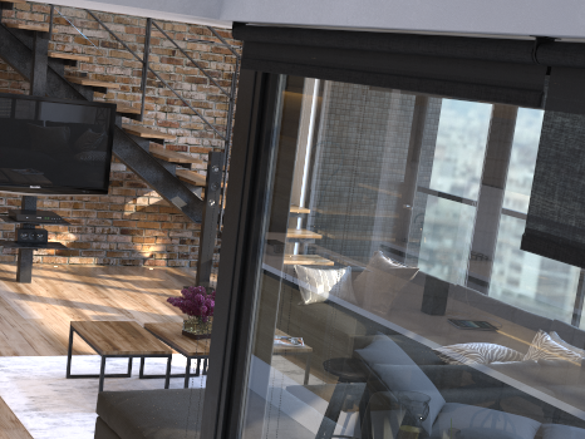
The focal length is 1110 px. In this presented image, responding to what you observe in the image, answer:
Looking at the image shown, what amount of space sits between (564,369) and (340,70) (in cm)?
90

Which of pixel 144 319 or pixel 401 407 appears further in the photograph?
pixel 144 319

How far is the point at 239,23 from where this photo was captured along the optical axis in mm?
3005

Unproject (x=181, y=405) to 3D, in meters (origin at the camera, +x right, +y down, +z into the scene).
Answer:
(-0.51, 0.86, 5.07)

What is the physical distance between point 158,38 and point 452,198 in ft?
23.0

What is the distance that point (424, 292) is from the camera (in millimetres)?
2406

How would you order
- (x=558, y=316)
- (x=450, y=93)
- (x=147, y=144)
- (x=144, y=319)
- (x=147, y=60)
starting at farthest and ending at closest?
(x=147, y=144)
(x=147, y=60)
(x=144, y=319)
(x=450, y=93)
(x=558, y=316)

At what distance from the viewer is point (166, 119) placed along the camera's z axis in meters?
10.2

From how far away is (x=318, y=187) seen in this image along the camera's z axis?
112 inches

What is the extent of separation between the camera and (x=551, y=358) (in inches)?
80.5

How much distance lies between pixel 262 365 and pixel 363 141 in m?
0.76

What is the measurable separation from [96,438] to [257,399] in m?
2.40

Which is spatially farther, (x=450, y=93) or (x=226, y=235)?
(x=226, y=235)

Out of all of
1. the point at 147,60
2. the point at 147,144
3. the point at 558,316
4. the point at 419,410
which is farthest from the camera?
the point at 147,144

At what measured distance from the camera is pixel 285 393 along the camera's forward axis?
116 inches

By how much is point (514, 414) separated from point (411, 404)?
0.35 m

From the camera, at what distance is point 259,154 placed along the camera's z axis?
3092 millimetres

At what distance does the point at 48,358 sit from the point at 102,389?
3.52ft

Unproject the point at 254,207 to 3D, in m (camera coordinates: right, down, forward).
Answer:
(-0.11, -0.03, 3.11)

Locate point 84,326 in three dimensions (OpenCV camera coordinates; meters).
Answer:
(-1.20, 0.62, 6.41)

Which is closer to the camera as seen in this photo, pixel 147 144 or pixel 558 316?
pixel 558 316

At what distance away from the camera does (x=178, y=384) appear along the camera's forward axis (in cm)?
670

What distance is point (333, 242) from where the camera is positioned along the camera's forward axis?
276 cm
